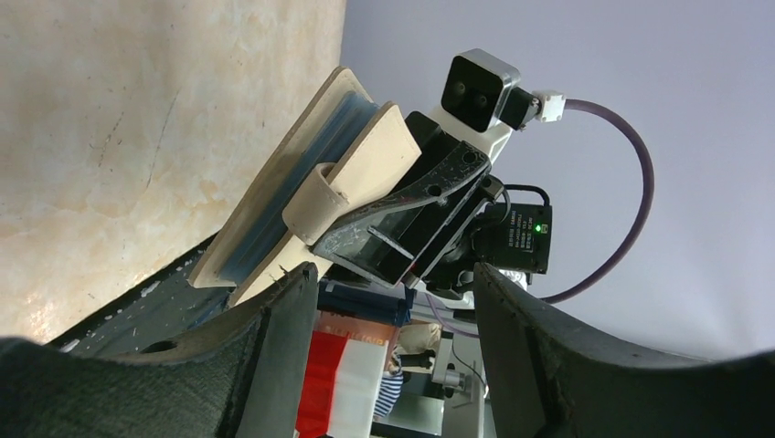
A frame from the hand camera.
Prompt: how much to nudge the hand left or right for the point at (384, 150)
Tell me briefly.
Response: It's 4 mm left.

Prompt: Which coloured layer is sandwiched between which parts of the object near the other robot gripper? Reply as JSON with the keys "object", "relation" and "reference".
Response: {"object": "blue layer", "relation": "between", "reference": "two beige boards"}

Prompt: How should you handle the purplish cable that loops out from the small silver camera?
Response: Avoid snagging or pulling it.

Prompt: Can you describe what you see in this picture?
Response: Past your two dark gripper fingers, another black robot gripper with a small camera and a looping purplish cable is at a beige and blue layered object beside a worn, light-coloured surface.

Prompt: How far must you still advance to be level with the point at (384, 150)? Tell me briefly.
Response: The point at (384, 150) is 51 mm ahead.

